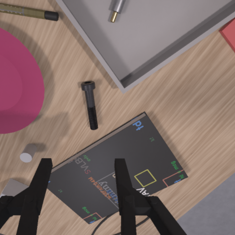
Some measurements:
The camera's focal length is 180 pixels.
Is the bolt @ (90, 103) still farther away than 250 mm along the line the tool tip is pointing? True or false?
false
